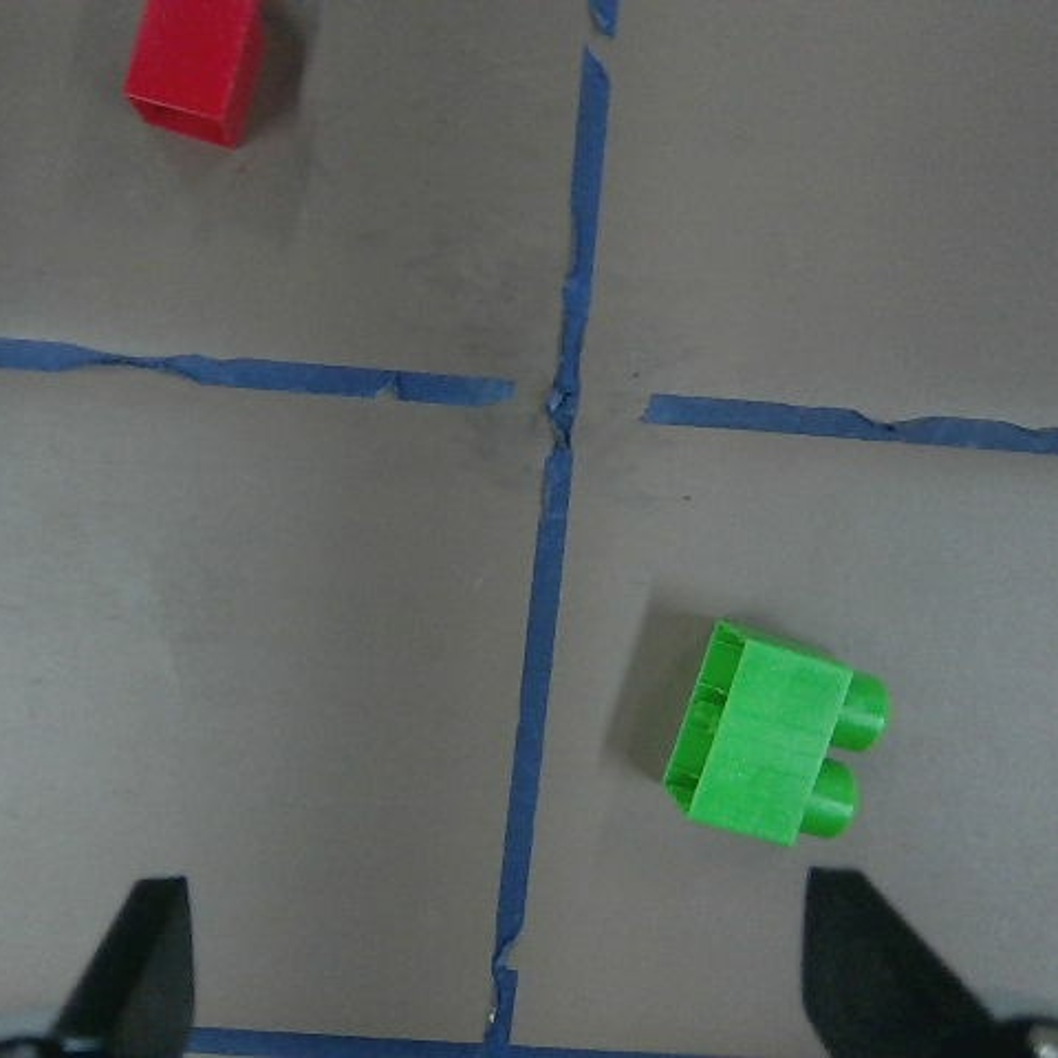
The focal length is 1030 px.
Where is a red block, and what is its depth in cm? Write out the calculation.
Location: (199, 49)
Edges: (135, 46), (257, 77)
Size in the image = sqrt((257 - 135)^2 + (77 - 46)^2) = 126 px
Actual size: about 3.8 cm
Depth = focal length * actual size / size in the image = 1030 * 3.8 / 126 = 31.1 cm
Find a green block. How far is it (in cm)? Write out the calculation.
Location: (752, 770)
Edges: (745, 835), (809, 649)
Size in the image = sqrt((809 - 745)^2 + (835 - 649)^2) = 197 px
Actual size: about 6.4 cm
Depth = focal length * actual size / size in the image = 1030 * 6.4 / 197 = 33.5 cm
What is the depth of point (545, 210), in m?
0.343
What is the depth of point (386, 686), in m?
0.361
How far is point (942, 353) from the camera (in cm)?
35.1
